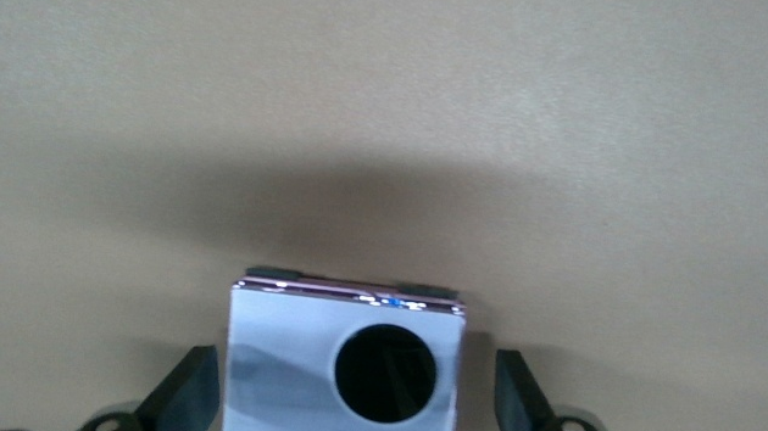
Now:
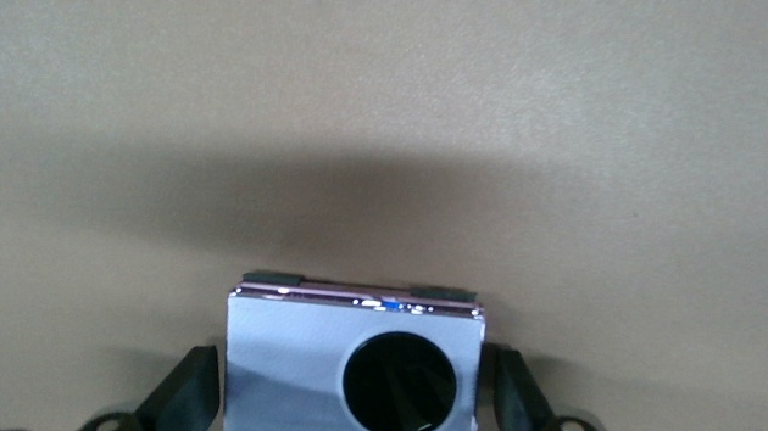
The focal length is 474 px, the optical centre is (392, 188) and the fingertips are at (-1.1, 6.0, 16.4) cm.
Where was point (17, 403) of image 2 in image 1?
[27, 393]
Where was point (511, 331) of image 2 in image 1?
[490, 327]
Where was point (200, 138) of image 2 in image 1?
[210, 143]
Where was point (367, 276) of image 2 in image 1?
[359, 274]
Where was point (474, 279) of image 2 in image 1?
[458, 279]
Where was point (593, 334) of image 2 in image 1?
[566, 331]
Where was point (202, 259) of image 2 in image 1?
[208, 255]
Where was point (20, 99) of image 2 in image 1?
[46, 102]
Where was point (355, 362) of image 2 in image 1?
[346, 351]
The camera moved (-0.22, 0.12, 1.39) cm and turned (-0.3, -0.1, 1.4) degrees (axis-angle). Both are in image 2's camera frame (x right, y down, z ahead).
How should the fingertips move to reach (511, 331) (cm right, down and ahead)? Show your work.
Same point in image 1: (490, 327)
Lens distortion: small
With the camera's turn undone = (490, 327) rotated by (0.3, 0.1, -1.4) degrees = (494, 322)
Parallax in x = 494 - 511 = -17 px
Pixels from centre = 494 - 392 = 102 px
Depth = (focal length · move right - pixels from centre · move ahead) / parallax = (474 · (-0.22) - 102 · 1.39) / (-17) = (-104.28 - 141.78) / (-17) = -246.06 / (-17) = 14.5 cm
Right of the camera = (x - centre x) · depth / focal length = (511 - 392) · 14.5 / 474 = 3.6 cm
Down from the camera = (y - centre y) · depth / focal length = (331 - 188) · 14.5 / 474 = 4.4 cm
From the fingertips = (right, down, depth) - fingertips = (3.6, 4.4, 14.5) - (-1.1, 6.0, 16.4) = (4.7, -1.6, -1.9) cm
Between the fingers? maybe
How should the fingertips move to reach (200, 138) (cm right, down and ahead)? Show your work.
Same point in image 1: (210, 143)
Lens distortion: small
With the camera's turn undone = (210, 143) rotated by (0.3, 0.1, -1.4) degrees = (210, 145)
Parallax in x = 210 - 200 = 10 px
Pixels from centre = 210 - 392 = -182 px
Depth = (focal length · move right - pixels from centre · move ahead) / parallax = (474 · (-0.22) - (-182) · 1.39) / 10 = (-104.28 - (-252.98)) / 10 = 148.7 / 10 = 14.9 cm
Right of the camera = (x - centre x) · depth / focal length = (200 - 392) · 14.9 / 474 = -6.0 cm
Down from the camera = (y - centre y) · depth / focal length = (138 - 188) · 14.9 / 474 = -1.6 cm
From the fingertips = (right, down, depth) - fingertips = (-6.0, -1.6, 14.9) - (-1.1, 6.0, 16.4) = (-4.9, -7.6, -1.5) cm
Between the fingers? no
